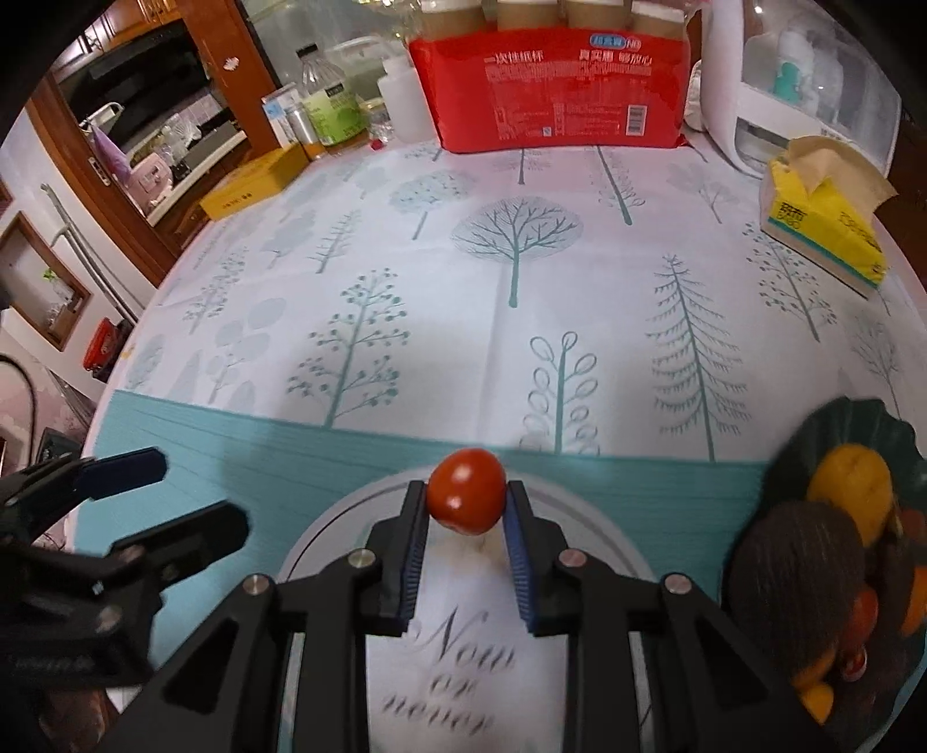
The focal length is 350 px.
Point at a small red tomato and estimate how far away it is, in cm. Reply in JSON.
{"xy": [464, 497], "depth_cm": 10.7}
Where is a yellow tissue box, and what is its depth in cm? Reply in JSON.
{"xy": [265, 176], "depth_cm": 37.2}
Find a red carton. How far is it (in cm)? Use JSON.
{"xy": [519, 98], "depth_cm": 24.7}
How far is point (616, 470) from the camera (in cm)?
15.1
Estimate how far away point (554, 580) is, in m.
0.07
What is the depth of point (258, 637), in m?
0.05
